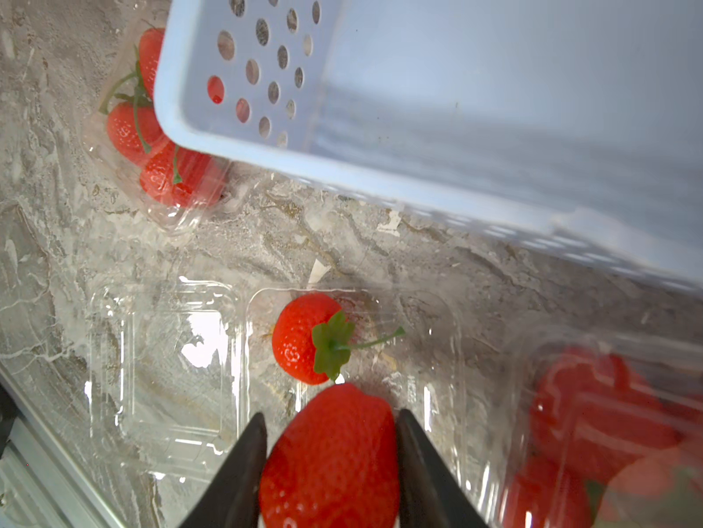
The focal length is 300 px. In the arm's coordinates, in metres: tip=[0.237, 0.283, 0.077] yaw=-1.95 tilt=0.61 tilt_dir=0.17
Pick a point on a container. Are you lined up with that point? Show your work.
Container: at (568, 127)
Going straight down, the gripper lands at: (335, 429)
Offset right in the image ≈ 0.086 m
Offset up in the image ≈ 0.109 m
Image right, in the arm's axes = (cos(yaw), sin(yaw)) = (cos(-1.95), sin(-1.95)) = (-0.370, -0.929)
Image up, in the arm's axes = (-sin(yaw), cos(yaw)) = (0.929, -0.370)
Move = offset right * image right + offset up * image up = 0.086 * (-0.370, -0.929) + 0.109 * (0.929, -0.370) = (0.069, -0.120) m
New position = tip + move = (0.237, 0.283) + (0.069, -0.120) = (0.306, 0.163) m
Length of the move = sqrt(0.069^2 + (-0.120)^2) = 0.138 m
Lined up (within 0.02 m)? 0.138 >= 0.02, so no
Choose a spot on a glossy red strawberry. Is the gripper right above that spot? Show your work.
Glossy red strawberry: at (123, 134)
Going straight down, the gripper lands at: (335, 429)
Offset right in the image ≈ -0.140 m
Offset up in the image ≈ 0.121 m
Image right, in the arm's axes = (cos(yaw), sin(yaw)) = (cos(-1.95), sin(-1.95)) = (-0.370, -0.929)
Image up, in the arm's axes = (-sin(yaw), cos(yaw)) = (0.929, -0.370)
Move = offset right * image right + offset up * image up = -0.140 * (-0.370, -0.929) + 0.121 * (0.929, -0.370) = (0.164, 0.085) m
New position = tip + move = (0.237, 0.283) + (0.164, 0.085) = (0.401, 0.368) m
Length of the move = sqrt(0.164^2 + 0.085^2) = 0.185 m
Lined up (within 0.02 m)? 0.185 >= 0.02, so no
